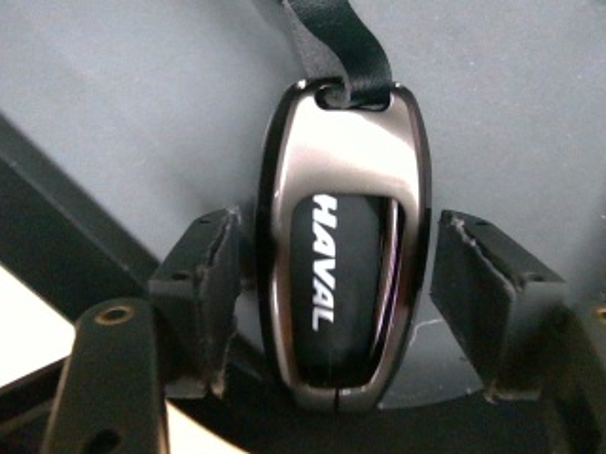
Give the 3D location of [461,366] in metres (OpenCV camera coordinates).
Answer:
(0.050, 0.044, 0.129)

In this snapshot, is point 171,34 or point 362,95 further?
point 171,34

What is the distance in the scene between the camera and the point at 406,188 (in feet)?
0.268

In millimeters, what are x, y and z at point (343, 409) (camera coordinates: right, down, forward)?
(9, 42, 95)

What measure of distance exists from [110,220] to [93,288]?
0.019m

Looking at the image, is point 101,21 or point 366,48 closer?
point 366,48

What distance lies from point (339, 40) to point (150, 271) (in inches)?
3.07

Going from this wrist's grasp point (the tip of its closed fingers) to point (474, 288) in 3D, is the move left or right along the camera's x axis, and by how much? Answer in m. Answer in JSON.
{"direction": "right", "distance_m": 0.023}

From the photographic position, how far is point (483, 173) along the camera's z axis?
0.368 ft

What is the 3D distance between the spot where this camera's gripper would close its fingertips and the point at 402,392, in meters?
0.055

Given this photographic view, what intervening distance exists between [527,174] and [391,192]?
5.5 centimetres

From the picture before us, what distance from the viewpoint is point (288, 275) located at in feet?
0.288

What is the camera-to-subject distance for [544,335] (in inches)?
2.64

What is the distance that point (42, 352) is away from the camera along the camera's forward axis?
119mm

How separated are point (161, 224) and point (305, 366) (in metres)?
0.054

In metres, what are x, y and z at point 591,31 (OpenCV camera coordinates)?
(0.074, -0.050, 0.104)

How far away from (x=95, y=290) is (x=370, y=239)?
67 millimetres

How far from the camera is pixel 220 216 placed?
90 mm

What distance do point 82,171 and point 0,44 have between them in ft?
0.109

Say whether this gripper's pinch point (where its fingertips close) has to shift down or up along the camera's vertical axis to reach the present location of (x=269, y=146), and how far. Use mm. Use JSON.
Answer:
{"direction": "up", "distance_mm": 22}

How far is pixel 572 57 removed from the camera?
0.106 m

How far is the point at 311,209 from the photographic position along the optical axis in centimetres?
8.5

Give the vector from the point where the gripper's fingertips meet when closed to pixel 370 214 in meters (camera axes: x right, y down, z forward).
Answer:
(0.005, -0.009, -0.027)

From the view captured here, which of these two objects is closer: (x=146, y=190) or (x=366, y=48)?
(x=366, y=48)

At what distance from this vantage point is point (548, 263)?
4.77 inches
